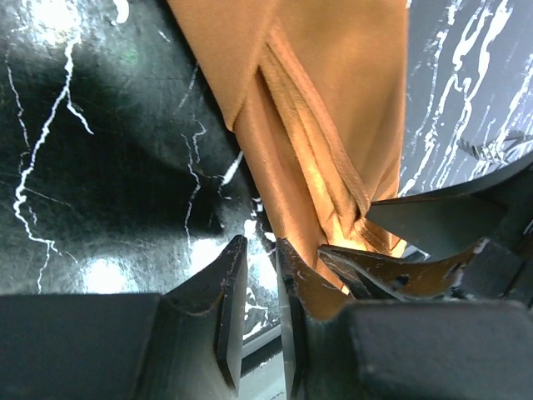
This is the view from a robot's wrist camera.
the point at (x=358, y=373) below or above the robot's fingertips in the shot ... below
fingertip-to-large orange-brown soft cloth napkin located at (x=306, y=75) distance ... 7.4 centimeters
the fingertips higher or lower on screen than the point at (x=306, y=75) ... lower
